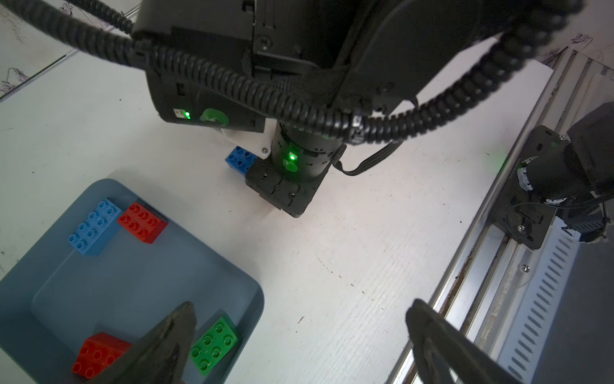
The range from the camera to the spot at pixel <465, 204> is three hundred twenty-seven millimetres.
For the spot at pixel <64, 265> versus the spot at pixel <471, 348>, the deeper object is the spot at pixel <64, 265>.
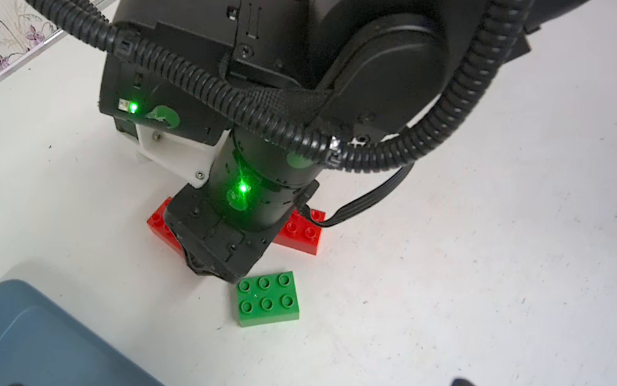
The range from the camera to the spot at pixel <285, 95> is one hundred sixty-three millimetres.
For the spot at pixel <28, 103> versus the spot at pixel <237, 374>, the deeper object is the spot at pixel <28, 103>.
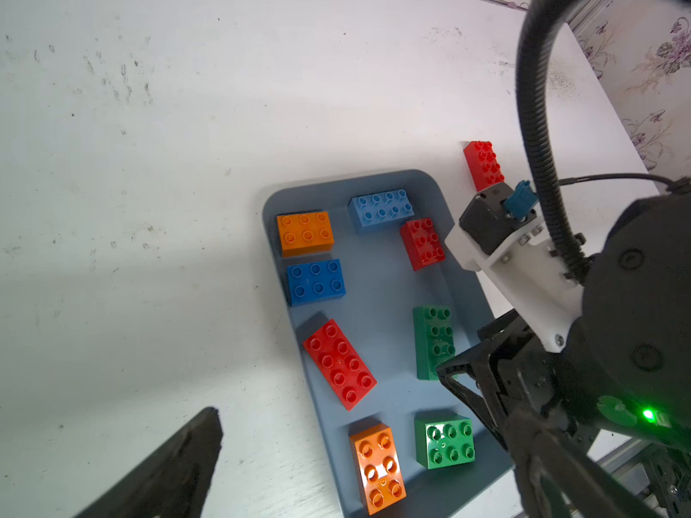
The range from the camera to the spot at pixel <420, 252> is three hundred two millimetres.
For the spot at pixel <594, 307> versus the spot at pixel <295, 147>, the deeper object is the spot at pixel <295, 147>.
